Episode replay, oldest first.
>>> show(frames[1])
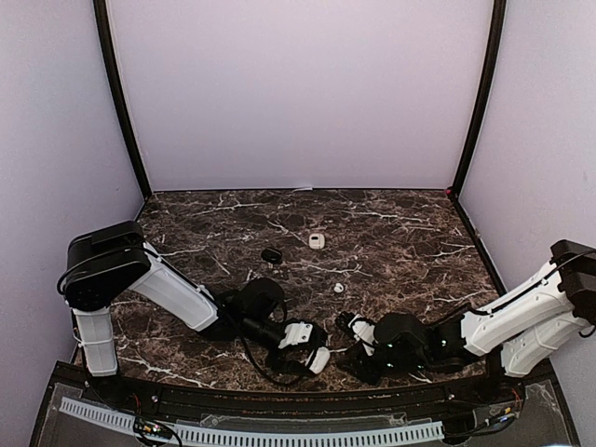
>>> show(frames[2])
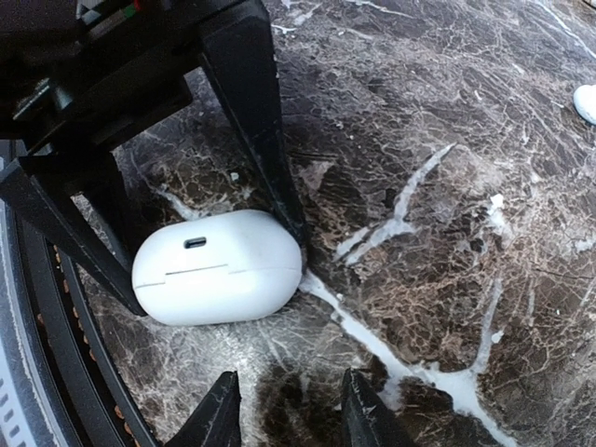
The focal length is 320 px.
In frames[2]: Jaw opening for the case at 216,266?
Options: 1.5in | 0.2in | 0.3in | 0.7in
1.5in
